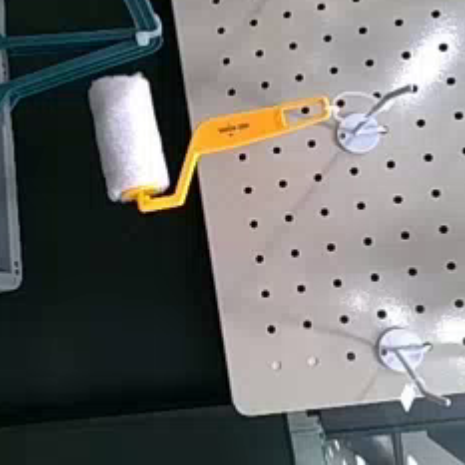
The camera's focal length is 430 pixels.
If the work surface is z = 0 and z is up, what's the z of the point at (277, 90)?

roughly 23 mm

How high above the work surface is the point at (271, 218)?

roughly 23 mm

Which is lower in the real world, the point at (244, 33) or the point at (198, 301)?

the point at (198, 301)

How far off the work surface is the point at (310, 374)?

roughly 25 mm

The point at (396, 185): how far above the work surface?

roughly 25 mm

